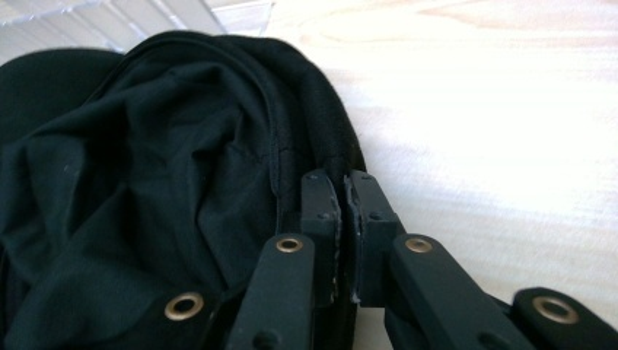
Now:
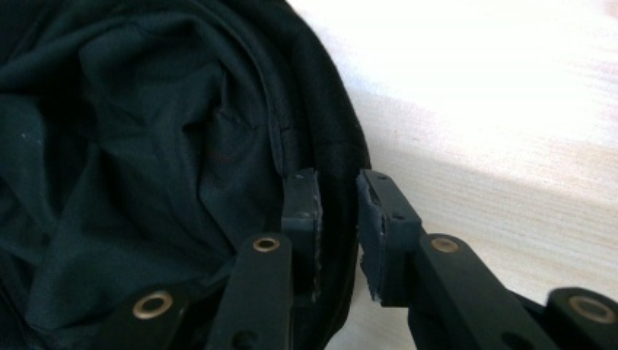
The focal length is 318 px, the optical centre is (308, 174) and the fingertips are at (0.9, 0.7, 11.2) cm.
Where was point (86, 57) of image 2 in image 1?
[131, 103]
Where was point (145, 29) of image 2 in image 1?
[179, 77]
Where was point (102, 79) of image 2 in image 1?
[141, 123]
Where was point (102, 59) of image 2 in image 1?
[143, 103]
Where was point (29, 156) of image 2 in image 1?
[64, 187]
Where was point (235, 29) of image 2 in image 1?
[250, 68]
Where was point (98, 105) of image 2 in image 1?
[136, 153]
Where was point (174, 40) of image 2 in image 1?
[202, 86]
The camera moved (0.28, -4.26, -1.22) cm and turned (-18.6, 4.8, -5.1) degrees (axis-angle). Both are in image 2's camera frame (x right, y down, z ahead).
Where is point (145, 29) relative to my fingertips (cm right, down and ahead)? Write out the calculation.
Same point in image 1: (179, 77)
Lens distortion: small
With the camera's turn undone = (179, 77) rotated by (18.6, -4.8, 5.1) degrees = (135, -77)
Disparity in y = -77 − 29 = -106 px
Pixels from centre = -77 − 174 = -251 px
Depth = (focal length × move down − pixels from centre × move ahead) ÷ disparity = (318 × (-4.26) − (-251) × (-1.22)) ÷ (-106) = (-1354.68 − 306.22) ÷ (-106) = -1660.9 ÷ (-106) = 15.7 cm
Right of the camera ≈ -8.2 cm
Down from the camera ≈ -7.2 cm
From the fingertips = (right, down, depth) − fingertips = (-8.2, -7.2, 15.7) − (0.9, 0.7, 11.2) = (-9.1, -7.9, 4.5) cm
Would closing now pinch that exact spot? no
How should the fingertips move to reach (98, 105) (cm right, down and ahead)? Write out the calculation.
Same point in image 1: (136, 153)
Lens distortion: small
With the camera's turn undone = (136, 153) rotated by (18.6, -4.8, 5.1) degrees = (90, 19)
Disparity in y = 19 − 105 = -86 px
Pixels from centre = 19 − 174 = -155 px
Depth = (focal length × move down − pixels from centre × move ahead) ÷ disparity = (318 × (-4.26) − (-155) × (-1.22)) ÷ (-86) = (-1354.68 − 189.1) ÷ (-86) = -1543.78 ÷ (-86) = 18.0 cm
Right of the camera ≈ -12.1 cm
Down from the camera ≈ -3.9 cm
From the fingertips = (right, down, depth) − fingertips = (-12.1, -3.9, 18.0) − (0.9, 0.7, 11.2) = (-13.0, -4.6, 6.8) cm
Would closing now pinch that exact spot? no
